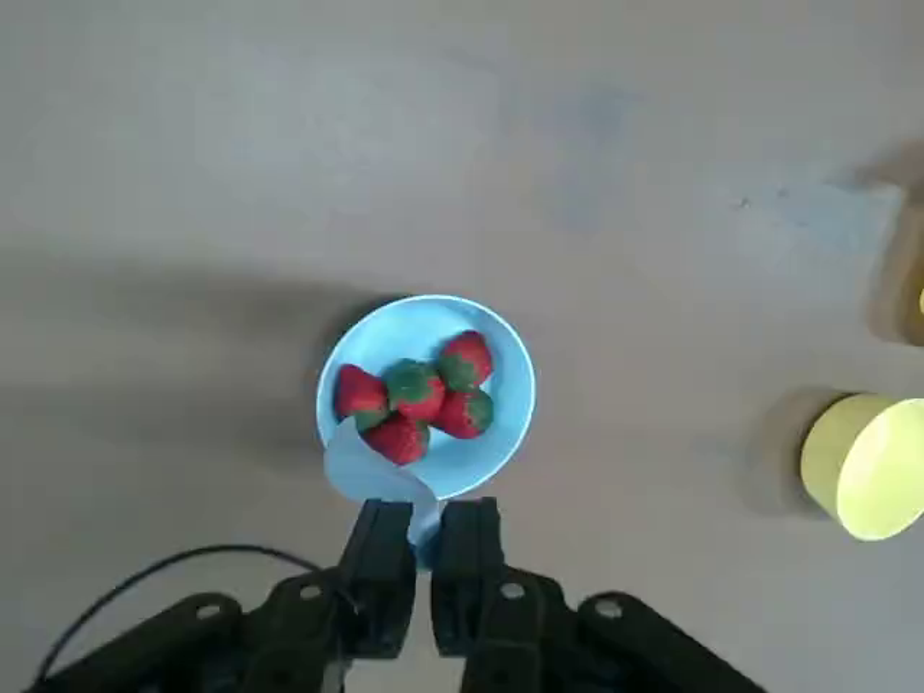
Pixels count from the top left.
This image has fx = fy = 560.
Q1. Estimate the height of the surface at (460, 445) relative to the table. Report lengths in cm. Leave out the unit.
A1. 2.2

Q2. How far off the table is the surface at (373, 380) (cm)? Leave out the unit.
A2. 2.2

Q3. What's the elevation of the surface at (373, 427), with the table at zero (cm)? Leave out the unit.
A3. 2.8

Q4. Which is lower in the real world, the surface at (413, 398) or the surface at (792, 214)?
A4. surface at (792, 214)

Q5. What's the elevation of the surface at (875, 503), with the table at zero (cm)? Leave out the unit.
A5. 3.0

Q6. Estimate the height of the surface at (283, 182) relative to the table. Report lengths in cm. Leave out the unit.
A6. 0.0

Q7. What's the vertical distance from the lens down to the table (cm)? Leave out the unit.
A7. 32.3

